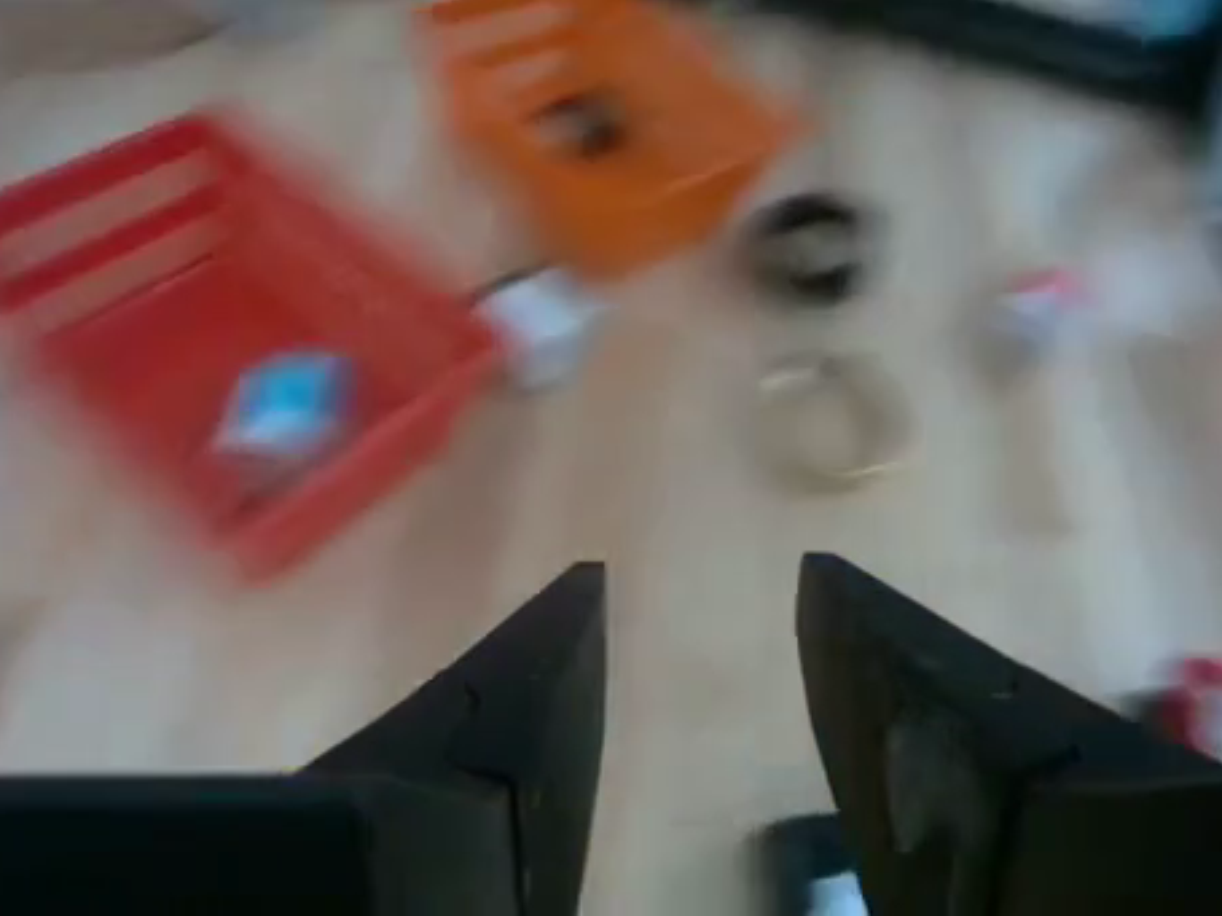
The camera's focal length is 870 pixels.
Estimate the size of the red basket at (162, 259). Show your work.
Actual size ~ 15.4 cm
Opposite edges: (66, 164), (402, 478)
Size in pixels = sqrt((402 - 66)**2 + (478 - 164)**2) = 460 px
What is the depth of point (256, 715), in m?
0.251
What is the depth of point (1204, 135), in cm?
56.1
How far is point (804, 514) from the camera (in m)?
0.331
